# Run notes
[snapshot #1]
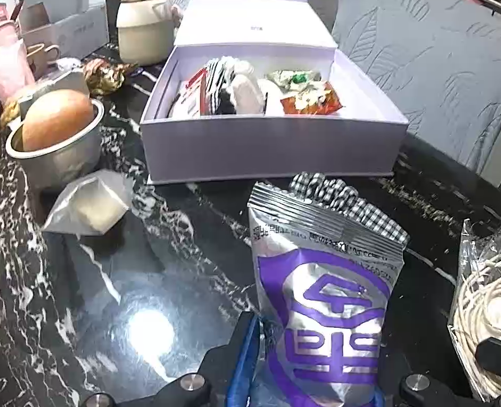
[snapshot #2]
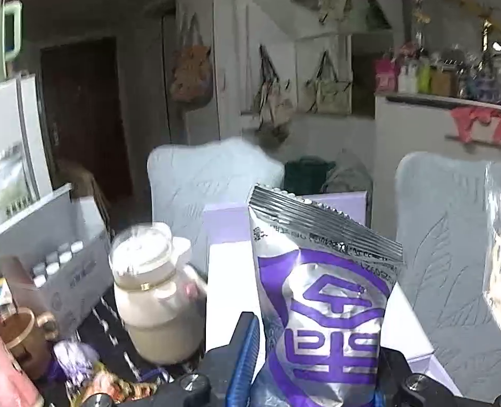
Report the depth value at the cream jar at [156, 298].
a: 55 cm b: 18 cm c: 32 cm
c
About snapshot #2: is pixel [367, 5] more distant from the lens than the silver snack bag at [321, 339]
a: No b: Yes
b
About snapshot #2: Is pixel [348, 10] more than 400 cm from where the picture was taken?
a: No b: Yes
a
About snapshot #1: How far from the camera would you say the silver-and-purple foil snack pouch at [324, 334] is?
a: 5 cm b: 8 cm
b
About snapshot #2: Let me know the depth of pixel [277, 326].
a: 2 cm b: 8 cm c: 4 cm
b
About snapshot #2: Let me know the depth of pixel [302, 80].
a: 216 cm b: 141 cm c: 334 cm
a
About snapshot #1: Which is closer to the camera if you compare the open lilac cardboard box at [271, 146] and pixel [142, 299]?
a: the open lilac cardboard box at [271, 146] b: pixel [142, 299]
b
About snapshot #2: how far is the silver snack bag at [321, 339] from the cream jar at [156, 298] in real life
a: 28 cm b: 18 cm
a
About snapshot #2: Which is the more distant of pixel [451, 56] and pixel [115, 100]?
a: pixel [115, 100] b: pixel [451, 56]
a
